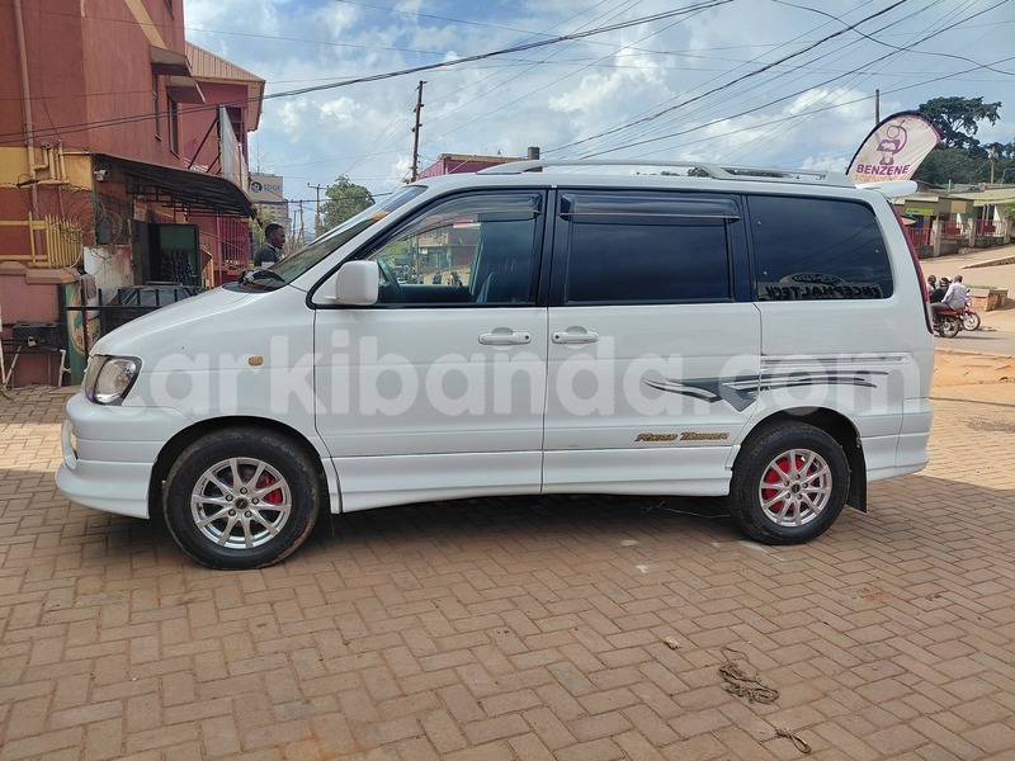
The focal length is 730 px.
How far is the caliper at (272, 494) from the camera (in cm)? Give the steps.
Edge pixels: (268, 471), (268, 503)
Actual size ≈ 14.9 cm
Apparent size = 503 - 471 = 32 px
Depth = focal length · actual size / apparent size = 730 · 14.9 / 32 = 339.9 cm
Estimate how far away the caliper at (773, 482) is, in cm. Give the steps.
Edge pixels: (780, 455), (771, 510)
Actual size ≈ 29.5 cm
Apparent size = √((780 - 771)² + (510 - 455)²) = 56 px
Depth = focal length · actual size / apparent size = 730 · 29.5 / 56 = 384.6 cm
